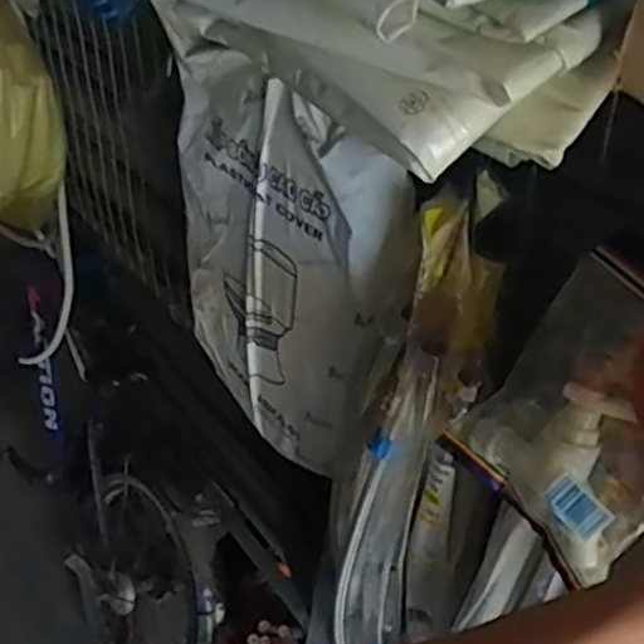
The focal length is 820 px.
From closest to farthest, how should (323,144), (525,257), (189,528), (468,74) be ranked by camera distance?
1. (468,74)
2. (525,257)
3. (323,144)
4. (189,528)

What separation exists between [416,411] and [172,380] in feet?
3.413

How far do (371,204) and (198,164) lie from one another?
0.920ft

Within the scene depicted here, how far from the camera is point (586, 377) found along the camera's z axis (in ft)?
1.586

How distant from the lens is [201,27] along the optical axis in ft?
2.134

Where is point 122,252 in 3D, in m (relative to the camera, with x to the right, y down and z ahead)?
(-0.355, -0.123, 1.459)

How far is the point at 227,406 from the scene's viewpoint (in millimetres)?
1549

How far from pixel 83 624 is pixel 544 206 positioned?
1559 millimetres

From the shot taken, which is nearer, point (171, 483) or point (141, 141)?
point (141, 141)

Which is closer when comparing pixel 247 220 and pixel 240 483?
pixel 247 220

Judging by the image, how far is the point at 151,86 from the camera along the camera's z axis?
1071 millimetres

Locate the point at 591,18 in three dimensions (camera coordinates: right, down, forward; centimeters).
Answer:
(12.5, -14.1, 39.1)

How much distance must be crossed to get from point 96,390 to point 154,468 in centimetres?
21.3

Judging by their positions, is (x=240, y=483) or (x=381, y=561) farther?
(x=240, y=483)

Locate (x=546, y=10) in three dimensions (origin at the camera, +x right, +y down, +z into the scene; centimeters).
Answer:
(10.1, -13.9, 37.8)

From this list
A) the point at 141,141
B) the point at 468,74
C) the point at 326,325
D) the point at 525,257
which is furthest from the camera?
the point at 141,141

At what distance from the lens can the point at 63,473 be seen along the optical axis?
1902mm

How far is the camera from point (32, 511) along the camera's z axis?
1947 mm

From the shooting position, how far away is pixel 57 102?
4.498 feet

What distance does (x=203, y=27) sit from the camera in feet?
2.136

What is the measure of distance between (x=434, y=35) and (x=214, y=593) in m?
1.233

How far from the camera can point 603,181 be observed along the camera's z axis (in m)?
0.517

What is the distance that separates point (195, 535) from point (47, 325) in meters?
0.748
